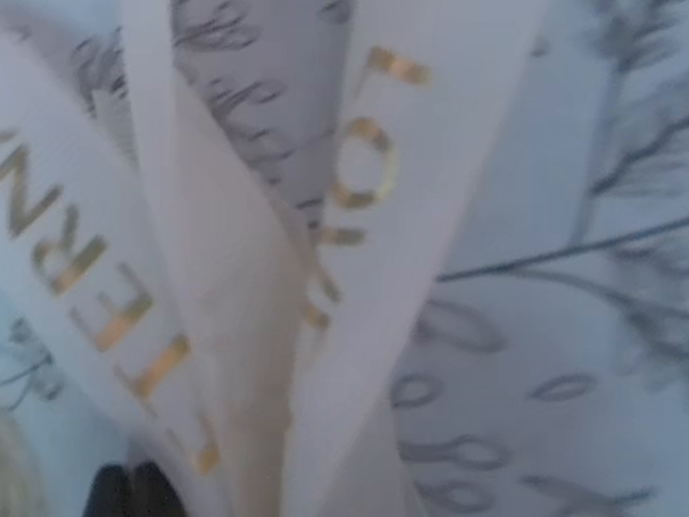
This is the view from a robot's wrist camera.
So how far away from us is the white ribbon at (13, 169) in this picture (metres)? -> 0.093 metres
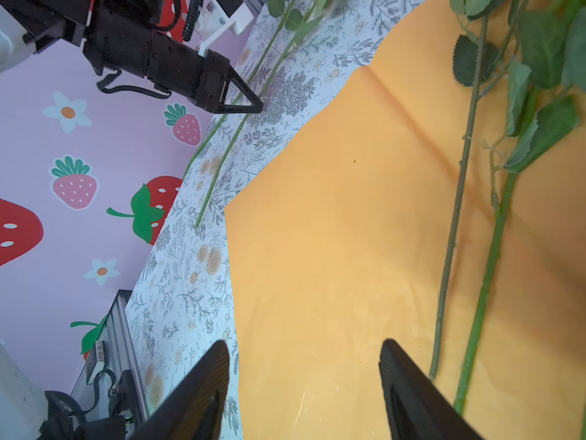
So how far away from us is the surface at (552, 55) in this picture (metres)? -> 0.150 metres
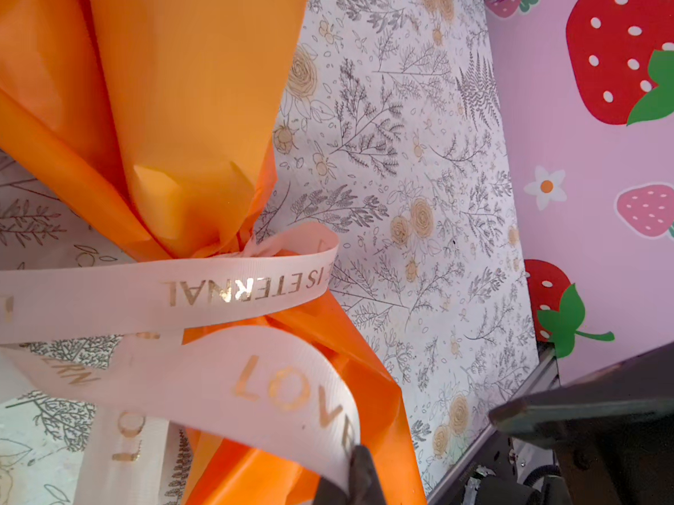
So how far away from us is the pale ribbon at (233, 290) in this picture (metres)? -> 0.159 metres
